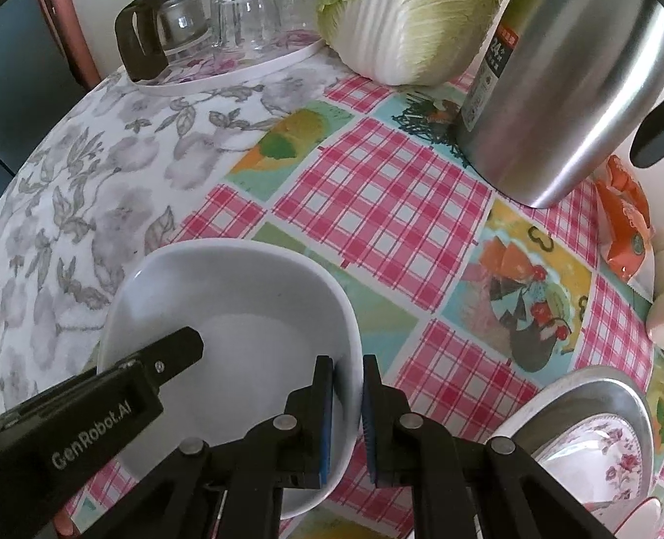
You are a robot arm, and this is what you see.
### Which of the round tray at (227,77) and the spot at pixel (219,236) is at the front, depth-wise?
The spot at pixel (219,236).

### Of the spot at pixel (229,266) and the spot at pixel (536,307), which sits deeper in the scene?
The spot at pixel (536,307).

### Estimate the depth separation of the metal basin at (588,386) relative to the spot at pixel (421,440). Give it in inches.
1.3 in.

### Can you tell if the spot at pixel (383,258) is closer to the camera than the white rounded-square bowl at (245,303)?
No.

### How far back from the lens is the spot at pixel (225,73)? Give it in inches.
9.7 in.

